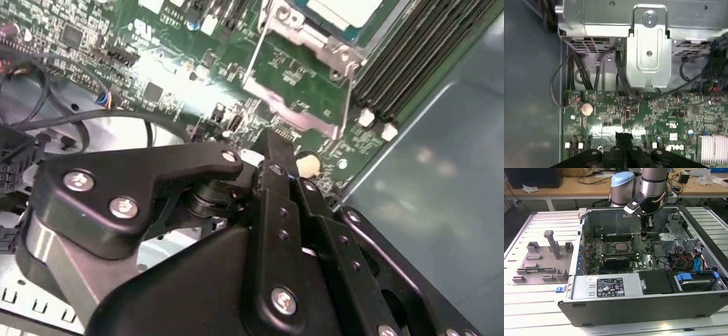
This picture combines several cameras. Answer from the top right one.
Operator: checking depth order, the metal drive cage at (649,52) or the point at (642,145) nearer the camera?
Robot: Pretty sure it's the metal drive cage at (649,52).
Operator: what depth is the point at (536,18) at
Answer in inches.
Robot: 5.8 in.
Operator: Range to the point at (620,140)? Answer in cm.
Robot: Approximately 13.6 cm.
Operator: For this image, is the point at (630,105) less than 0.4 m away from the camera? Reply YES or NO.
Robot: YES
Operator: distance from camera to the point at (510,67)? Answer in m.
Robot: Close to 0.113 m.
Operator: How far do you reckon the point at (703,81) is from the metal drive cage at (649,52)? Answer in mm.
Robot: Estimated: 147 mm.
